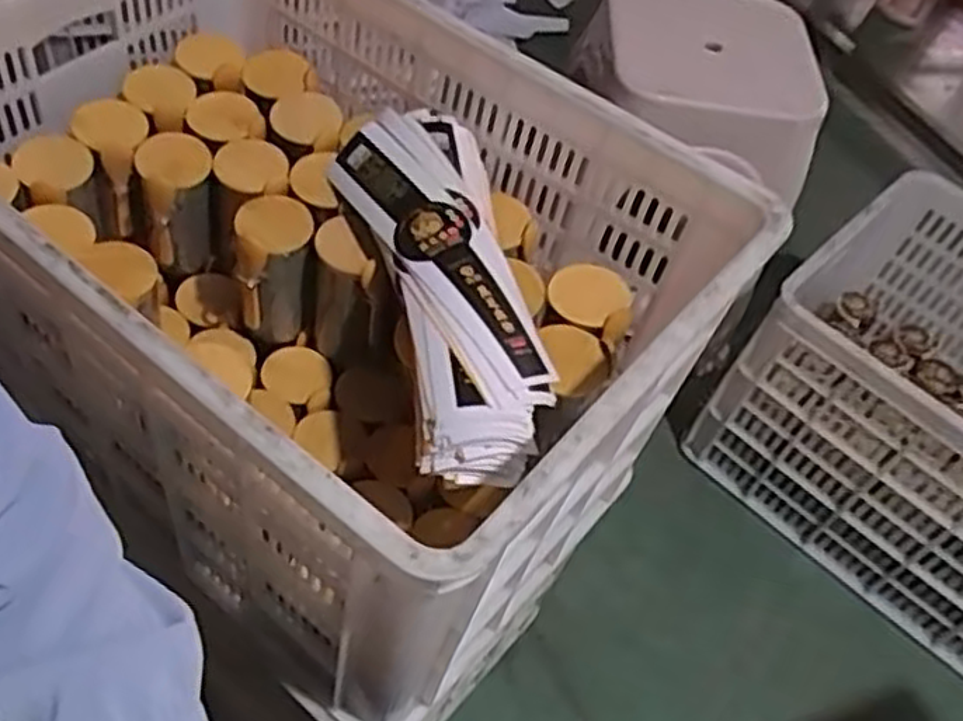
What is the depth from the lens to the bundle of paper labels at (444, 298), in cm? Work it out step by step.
Edge pixels: (391, 112), (508, 487)
Real span across the view ≈ 31.2 cm
Apparent span = √((508 - 391)² + (487 - 112)²) = 393 px
Focal length ≈ 900 px
Distance from the camera = focal length · real span / apparent span = 900 · 31.2 / 393 = 71.5 cm
